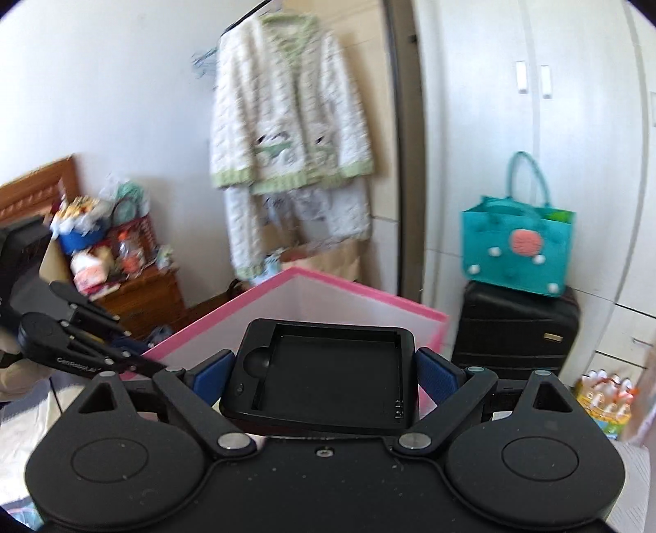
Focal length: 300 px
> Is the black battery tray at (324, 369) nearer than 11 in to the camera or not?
Yes.
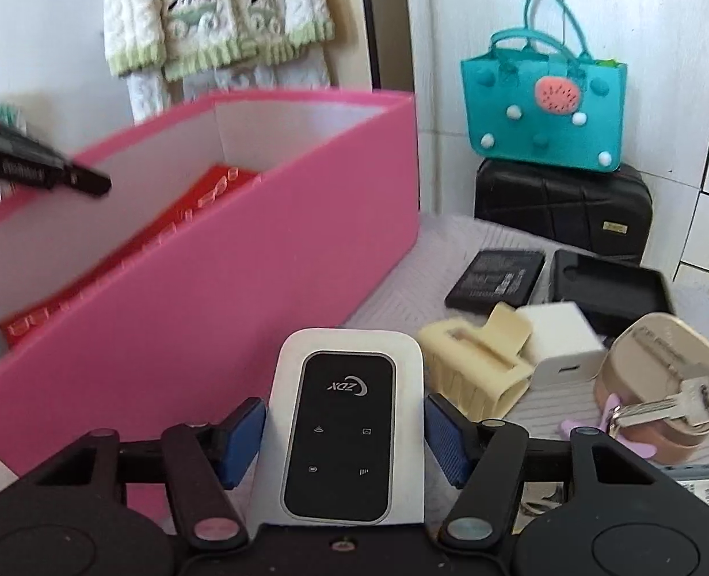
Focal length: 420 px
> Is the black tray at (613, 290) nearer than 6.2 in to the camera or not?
No.
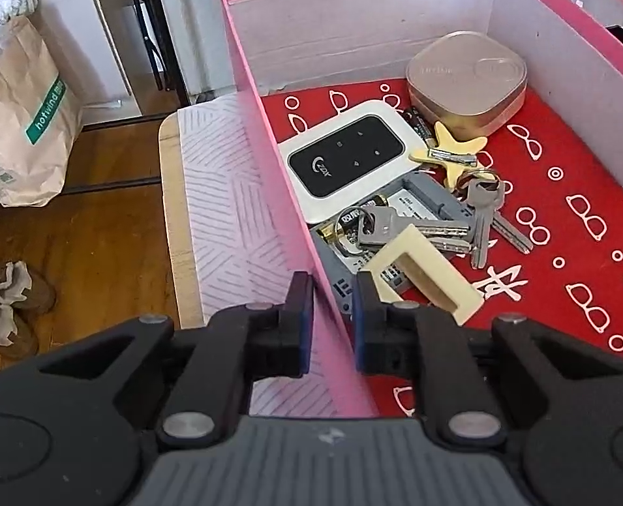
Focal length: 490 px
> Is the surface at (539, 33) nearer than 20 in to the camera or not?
Yes.
